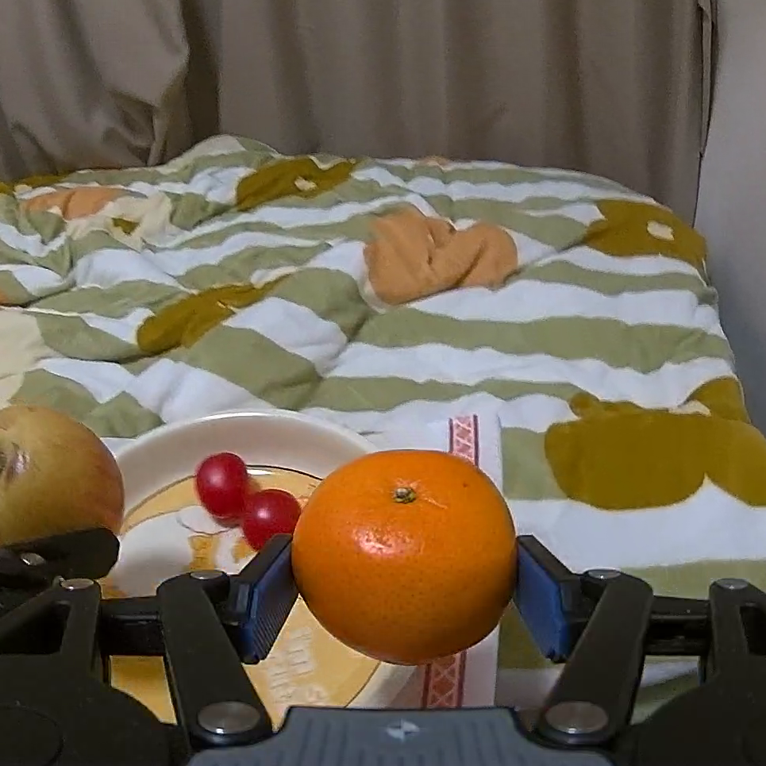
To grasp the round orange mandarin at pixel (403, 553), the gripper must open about five centimetres.
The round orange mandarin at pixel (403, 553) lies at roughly twelve centimetres from the camera.
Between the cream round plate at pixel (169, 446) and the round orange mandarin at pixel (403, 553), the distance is twenty-three centimetres.
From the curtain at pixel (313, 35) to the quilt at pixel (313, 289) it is seventy-eight centimetres.
